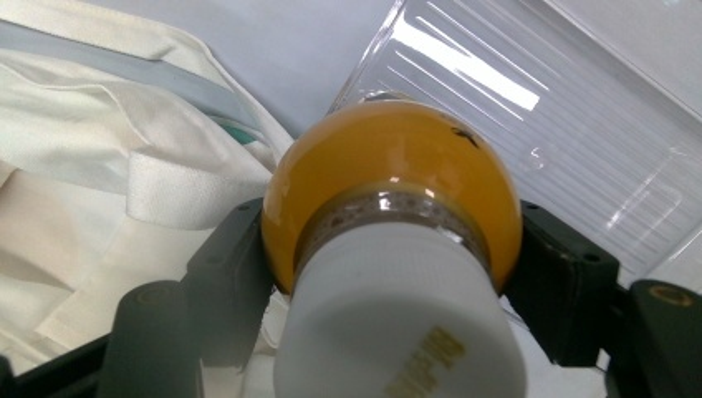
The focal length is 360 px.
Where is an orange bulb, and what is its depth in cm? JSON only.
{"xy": [386, 146], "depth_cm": 7.5}
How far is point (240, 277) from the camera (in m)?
0.075
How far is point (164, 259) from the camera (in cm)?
27.0
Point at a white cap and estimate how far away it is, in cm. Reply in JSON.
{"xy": [398, 334], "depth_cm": 5.3}
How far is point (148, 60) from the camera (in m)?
0.229
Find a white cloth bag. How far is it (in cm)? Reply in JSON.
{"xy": [143, 196], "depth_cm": 13.0}
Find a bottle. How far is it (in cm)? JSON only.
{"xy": [393, 219], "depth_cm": 6.7}
